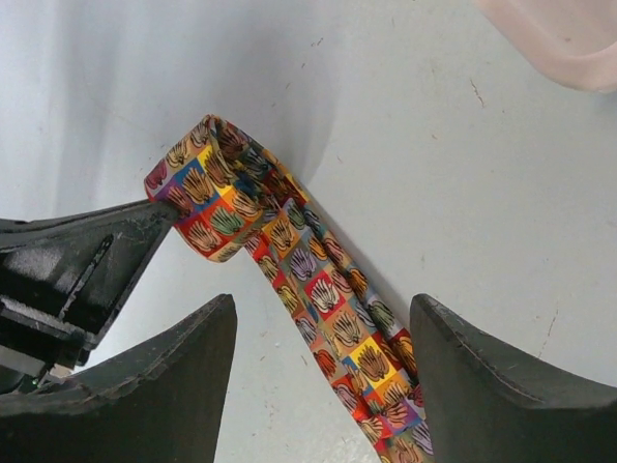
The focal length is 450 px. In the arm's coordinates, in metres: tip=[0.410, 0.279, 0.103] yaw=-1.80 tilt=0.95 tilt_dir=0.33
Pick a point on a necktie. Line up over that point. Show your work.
Necktie: pixel (235, 192)
Going straight down, the gripper lands at: (434, 264)
Error right in the picture ≈ -0.086 m
Error up in the picture ≈ 0.037 m
Picture right, in the arm's axes = (cos(yaw), sin(yaw)) = (cos(-1.80), sin(-1.80)) = (-0.227, -0.974)
Picture up, in the arm's axes = (-sin(yaw), cos(yaw)) = (0.974, -0.227)
Move = error right · picture right + error up · picture up = -0.086 · (-0.227, -0.974) + 0.037 · (0.974, -0.227) = (0.056, 0.075) m
Target = tip + move = (0.410, 0.279) + (0.056, 0.075) = (0.466, 0.354) m
Distance to move = √(0.056² + 0.075²) = 0.094 m
Already lined up (within 0.02 m)? 0.094 ≥ 0.02, so no
